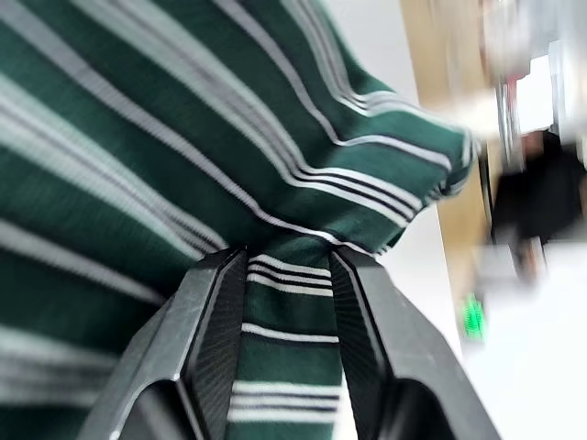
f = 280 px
How far does the spot at [289, 389] lie from the point of view of this shot? Measure in centimetres. No need to be exact. Answer in a sentence.

Its depth is about 9cm.

What distance is there between the striped cloth seen at [283, 302] and the spot at [75, 269]? Measure in centimetres. No need to be exact. Tell me briefly.

Close to 6cm.

Which is further into the scene, the spot at [75, 269] or the spot at [238, 168]? Tell me briefly.

The spot at [238, 168], by depth.

